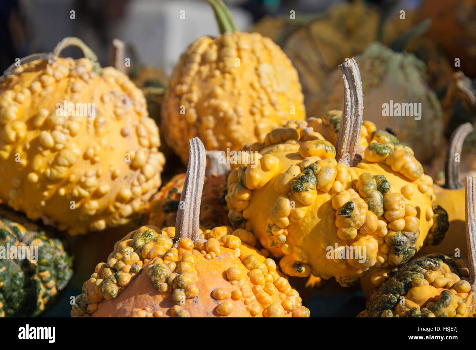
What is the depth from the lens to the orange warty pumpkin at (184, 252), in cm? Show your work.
Edge pixels: (71, 311), (310, 311)
Real size across the line of sight ~ 14.6 cm
Apparent size = 310 - 71 = 239 px
Focal length ~ 900 px
Depth = focal length * real size / apparent size = 900 * 14.6 / 239 = 55.0 cm
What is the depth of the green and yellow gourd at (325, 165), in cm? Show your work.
Edge pixels: (279, 126), (382, 280)
Real size across the line of sight ~ 11.6 cm
Apparent size = sqrt((382 - 279)**2 + (280 - 126)**2) = 185 px
Depth = focal length * real size / apparent size = 900 * 11.6 / 185 = 56.4 cm
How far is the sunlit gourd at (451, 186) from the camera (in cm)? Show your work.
Edge pixels: (465, 122), (460, 257)
Real size across the line of sight ~ 9.6 cm
Apparent size = sqrt((465 - 460)**2 + (257 - 122)**2) = 135 px
Depth = focal length * real size / apparent size = 900 * 9.6 / 135 = 64.0 cm
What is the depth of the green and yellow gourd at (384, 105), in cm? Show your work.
Edge pixels: (313, 95), (439, 148)
Real size across the line of sight ~ 11.4 cm
Apparent size = sqrt((439 - 313)**2 + (148 - 95)**2) = 137 px
Depth = focal length * real size / apparent size = 900 * 11.4 / 137 = 74.9 cm
